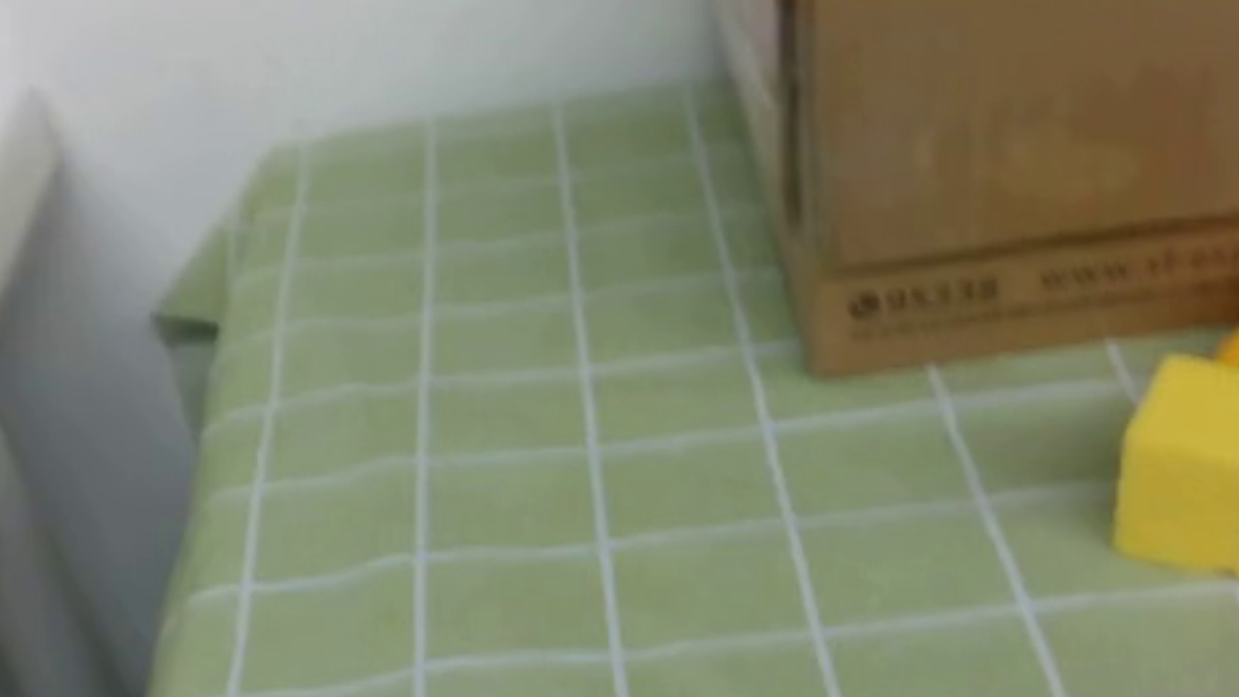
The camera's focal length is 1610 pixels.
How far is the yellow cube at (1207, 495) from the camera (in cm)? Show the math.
Real span ≈ 4.7 cm
Opposite edges: (1192, 566), (1236, 367)
Apparent span = sqrt((1236 - 1192)^2 + (566 - 367)^2) = 204 px
Depth = focal length * real span / apparent span = 1610 * 4.7 / 204 = 37.1 cm
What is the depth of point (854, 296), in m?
0.43
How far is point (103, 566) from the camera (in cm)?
77.0
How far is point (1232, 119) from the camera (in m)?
0.40
